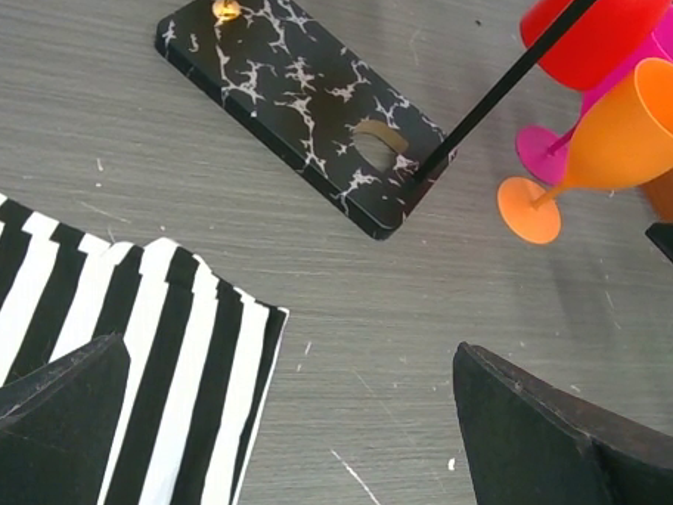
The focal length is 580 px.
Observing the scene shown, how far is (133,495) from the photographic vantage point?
1.053 ft

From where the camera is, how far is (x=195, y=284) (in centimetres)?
39.4

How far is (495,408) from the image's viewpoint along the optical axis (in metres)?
0.120

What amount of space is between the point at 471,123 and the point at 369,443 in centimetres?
24.9

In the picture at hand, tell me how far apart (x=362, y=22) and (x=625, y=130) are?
0.288 meters

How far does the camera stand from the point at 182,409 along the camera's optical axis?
35.6 centimetres

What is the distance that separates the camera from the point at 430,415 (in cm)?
43.7

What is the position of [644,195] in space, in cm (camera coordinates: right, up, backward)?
(34.3, 6.3, -67.0)

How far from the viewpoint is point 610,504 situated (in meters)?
0.077

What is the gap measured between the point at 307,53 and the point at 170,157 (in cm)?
16.8

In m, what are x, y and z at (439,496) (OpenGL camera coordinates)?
(0.074, -0.175, -0.410)

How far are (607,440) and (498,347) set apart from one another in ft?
1.387

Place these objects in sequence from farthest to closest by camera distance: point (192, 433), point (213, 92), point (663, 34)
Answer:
point (663, 34) > point (213, 92) > point (192, 433)

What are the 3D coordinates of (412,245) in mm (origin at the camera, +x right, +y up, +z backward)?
(64, 5, -503)

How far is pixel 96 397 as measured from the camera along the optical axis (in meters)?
0.121

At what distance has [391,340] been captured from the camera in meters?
0.453

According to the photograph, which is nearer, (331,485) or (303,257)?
(331,485)

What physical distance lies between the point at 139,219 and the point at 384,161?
8.62 inches

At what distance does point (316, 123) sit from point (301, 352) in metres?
0.197

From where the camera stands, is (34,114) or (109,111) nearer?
(34,114)

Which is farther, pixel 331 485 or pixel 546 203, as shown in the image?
pixel 546 203

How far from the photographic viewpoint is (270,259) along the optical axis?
0.441 meters

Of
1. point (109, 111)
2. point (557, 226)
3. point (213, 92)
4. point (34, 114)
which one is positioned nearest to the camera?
point (34, 114)
